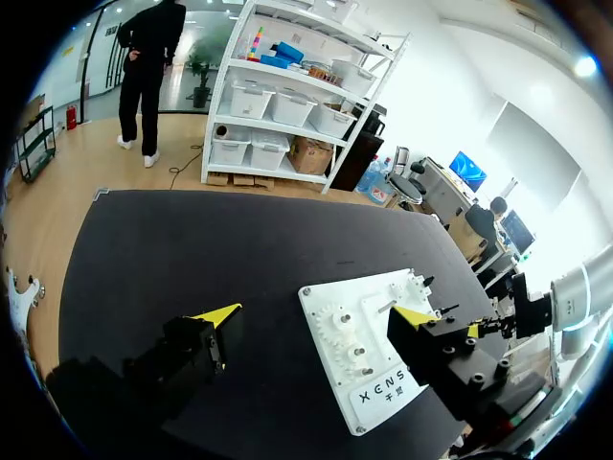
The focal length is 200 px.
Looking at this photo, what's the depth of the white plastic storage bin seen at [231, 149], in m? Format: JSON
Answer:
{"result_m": 1.251}
